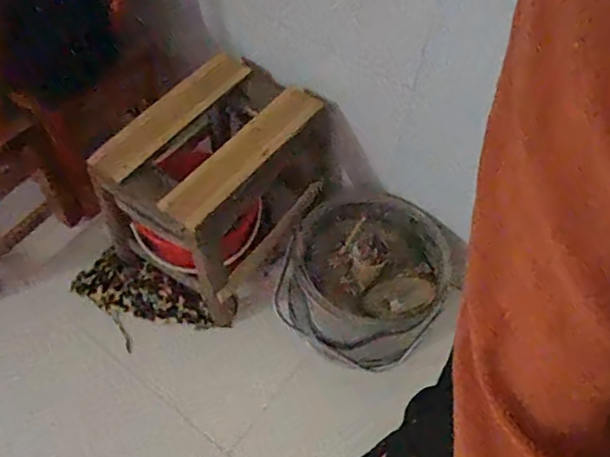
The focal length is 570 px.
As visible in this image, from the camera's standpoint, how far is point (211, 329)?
3.913 ft

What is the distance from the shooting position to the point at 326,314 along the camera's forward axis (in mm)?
1110

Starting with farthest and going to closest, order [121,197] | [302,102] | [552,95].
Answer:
[302,102], [121,197], [552,95]

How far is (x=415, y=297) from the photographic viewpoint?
3.719ft

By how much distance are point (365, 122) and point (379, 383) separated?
0.528 metres

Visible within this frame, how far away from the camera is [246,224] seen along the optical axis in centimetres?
116.5

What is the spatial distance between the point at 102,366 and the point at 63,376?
8.6 centimetres

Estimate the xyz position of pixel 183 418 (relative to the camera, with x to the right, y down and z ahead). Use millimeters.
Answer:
(-234, 366, 1089)

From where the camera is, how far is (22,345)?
1.160 m

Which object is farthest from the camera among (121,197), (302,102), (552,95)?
(302,102)

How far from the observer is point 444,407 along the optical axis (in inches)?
41.40

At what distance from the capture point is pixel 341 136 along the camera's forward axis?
1.152 m

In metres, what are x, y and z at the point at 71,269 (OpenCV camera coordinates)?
(-0.527, 0.093, 1.277)

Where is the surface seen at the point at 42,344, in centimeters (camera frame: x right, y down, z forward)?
(-54.4, 24.2, 117.5)

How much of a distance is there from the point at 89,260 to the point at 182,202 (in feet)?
1.457

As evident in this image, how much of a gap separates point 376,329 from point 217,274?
0.343 metres

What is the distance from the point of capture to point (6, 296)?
1.221 m

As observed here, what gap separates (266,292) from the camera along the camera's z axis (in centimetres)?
122.2

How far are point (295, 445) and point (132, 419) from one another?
0.319m

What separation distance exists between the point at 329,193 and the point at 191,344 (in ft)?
1.402

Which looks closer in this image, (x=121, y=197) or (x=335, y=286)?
(x=121, y=197)

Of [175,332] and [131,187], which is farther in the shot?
[175,332]

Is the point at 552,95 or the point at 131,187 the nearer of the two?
the point at 552,95
